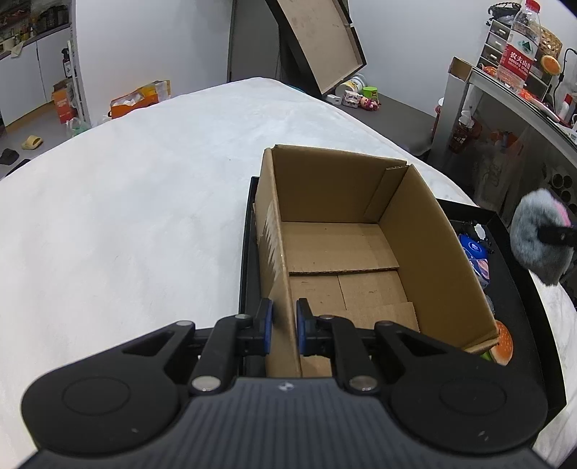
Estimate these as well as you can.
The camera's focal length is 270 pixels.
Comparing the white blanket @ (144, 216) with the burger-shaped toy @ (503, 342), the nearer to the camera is the burger-shaped toy.
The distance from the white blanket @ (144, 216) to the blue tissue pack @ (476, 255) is 42.2 centimetres.
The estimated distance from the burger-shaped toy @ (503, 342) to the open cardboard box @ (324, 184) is 26.3 centimetres.
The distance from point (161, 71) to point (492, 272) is 159.4 centimetres.
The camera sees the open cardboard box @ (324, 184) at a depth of 25.5 centimetres.
